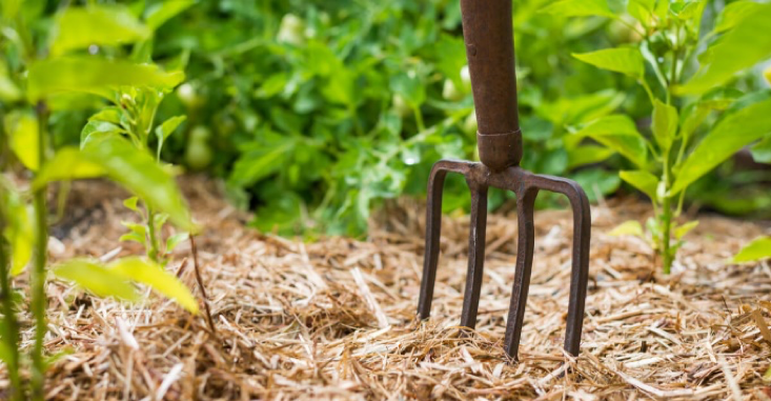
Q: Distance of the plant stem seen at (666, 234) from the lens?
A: 105.4 cm
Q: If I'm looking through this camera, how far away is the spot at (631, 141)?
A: 107.0 cm
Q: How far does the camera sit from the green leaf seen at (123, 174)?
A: 67.1 cm
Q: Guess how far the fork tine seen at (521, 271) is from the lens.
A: 89.4 cm
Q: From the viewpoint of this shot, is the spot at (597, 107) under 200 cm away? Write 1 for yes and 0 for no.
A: 1
